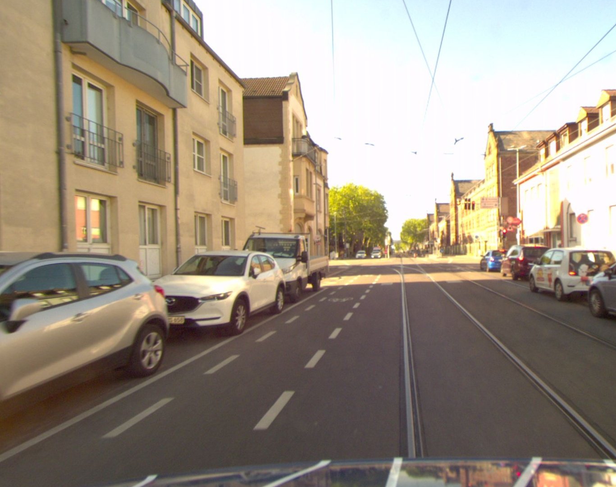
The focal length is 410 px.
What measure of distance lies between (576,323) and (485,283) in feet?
28.6

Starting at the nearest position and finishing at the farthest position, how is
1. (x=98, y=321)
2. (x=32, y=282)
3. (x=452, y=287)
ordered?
(x=32, y=282) < (x=98, y=321) < (x=452, y=287)

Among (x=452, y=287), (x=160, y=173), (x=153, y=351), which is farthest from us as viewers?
(x=452, y=287)

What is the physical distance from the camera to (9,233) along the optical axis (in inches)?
346

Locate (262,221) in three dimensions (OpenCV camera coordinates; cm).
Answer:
(-245, -134, 2668)

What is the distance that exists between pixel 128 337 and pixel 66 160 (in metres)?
5.96

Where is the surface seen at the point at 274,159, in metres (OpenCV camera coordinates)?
(-1.69, -5.11, 26.51)

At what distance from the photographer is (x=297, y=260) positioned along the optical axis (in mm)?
13504

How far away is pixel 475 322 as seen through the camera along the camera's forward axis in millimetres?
8333

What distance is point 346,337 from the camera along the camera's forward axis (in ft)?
26.1

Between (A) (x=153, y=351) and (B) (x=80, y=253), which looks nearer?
(A) (x=153, y=351)

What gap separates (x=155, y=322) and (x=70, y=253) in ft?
16.2

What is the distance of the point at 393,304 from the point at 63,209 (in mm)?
8217

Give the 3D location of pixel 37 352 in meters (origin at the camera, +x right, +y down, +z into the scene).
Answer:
(-2.36, 1.00, 4.36)

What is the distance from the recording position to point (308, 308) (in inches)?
493

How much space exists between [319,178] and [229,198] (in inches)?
775

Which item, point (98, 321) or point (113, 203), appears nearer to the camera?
point (98, 321)

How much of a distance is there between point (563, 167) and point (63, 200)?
2741 cm

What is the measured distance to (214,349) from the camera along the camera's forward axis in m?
8.08

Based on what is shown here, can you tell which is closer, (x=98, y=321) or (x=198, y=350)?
(x=98, y=321)

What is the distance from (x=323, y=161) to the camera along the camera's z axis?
39528mm

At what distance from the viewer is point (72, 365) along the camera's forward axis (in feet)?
15.7

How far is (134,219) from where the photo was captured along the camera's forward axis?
12102 mm
